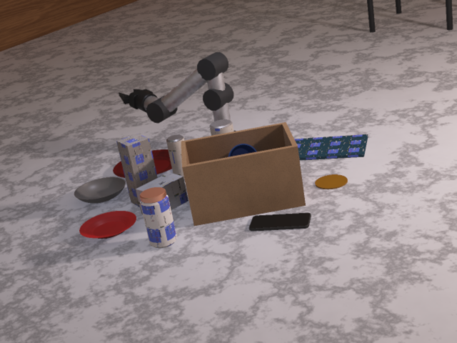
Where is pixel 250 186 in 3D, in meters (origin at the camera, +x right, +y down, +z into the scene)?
(0.057, 0.040, 1.873)

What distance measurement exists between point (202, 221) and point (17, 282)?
0.489 meters

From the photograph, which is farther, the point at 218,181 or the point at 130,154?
the point at 130,154

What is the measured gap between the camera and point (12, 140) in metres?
2.875

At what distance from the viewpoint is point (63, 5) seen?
5174mm

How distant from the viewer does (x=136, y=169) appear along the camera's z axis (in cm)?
201.9

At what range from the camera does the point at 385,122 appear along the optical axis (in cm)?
237.5

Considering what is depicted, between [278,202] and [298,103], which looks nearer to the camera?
[278,202]

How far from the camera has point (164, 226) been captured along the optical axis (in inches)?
70.60

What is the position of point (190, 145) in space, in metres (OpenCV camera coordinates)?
(-0.107, -0.073, 2.017)

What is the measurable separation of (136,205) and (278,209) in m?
0.441

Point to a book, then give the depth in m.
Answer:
(332, 147), 2.226 m

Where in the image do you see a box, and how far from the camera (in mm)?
(136,163), 2014 mm

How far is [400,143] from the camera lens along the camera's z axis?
2.187 m

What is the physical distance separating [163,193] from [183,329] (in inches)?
16.23

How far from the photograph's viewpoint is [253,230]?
1819mm

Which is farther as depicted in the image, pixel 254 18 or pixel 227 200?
pixel 254 18

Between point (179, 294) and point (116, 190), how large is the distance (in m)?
0.678

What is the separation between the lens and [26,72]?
157.91 inches
